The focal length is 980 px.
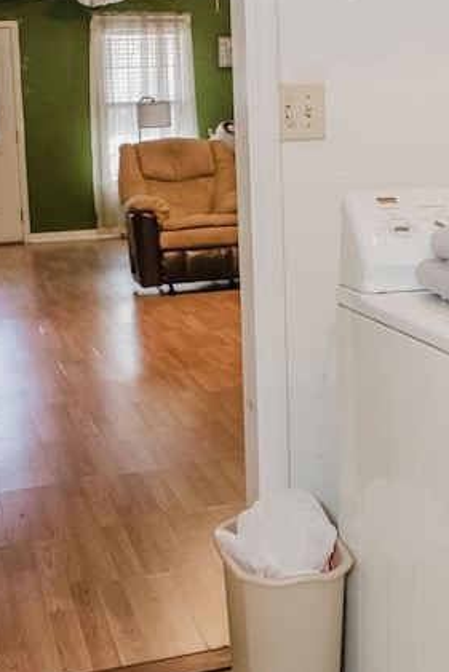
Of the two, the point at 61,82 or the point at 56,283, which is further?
the point at 61,82

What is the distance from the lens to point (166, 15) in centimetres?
868

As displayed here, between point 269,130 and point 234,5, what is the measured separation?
0.26 metres

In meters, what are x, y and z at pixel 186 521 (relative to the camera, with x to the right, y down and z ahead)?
(-0.11, 0.54, 2.98)

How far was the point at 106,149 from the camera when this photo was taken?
344 inches

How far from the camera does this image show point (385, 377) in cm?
163

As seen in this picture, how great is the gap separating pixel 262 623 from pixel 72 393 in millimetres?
2630

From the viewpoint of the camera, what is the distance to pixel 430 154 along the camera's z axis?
200cm

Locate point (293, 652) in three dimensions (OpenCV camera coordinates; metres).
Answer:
(0.12, 0.56, 1.81)

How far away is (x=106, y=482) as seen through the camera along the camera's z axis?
331 centimetres

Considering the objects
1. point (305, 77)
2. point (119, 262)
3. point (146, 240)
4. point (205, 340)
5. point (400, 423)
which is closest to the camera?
point (400, 423)

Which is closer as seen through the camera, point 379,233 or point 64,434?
point 379,233

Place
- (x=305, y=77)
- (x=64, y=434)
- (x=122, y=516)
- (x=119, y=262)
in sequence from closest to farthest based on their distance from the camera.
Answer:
(x=305, y=77) → (x=122, y=516) → (x=64, y=434) → (x=119, y=262)

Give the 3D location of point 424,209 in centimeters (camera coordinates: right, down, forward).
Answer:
(37, -23, 177)

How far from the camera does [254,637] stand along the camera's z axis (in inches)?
71.7

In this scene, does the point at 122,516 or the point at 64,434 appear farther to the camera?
the point at 64,434

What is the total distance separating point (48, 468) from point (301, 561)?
178 centimetres

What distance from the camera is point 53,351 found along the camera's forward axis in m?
5.05

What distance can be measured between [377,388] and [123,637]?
3.40ft

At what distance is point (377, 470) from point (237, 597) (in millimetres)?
375

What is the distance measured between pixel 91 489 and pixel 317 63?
1825 mm

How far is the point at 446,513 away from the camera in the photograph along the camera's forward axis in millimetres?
1455

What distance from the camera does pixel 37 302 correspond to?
6290mm
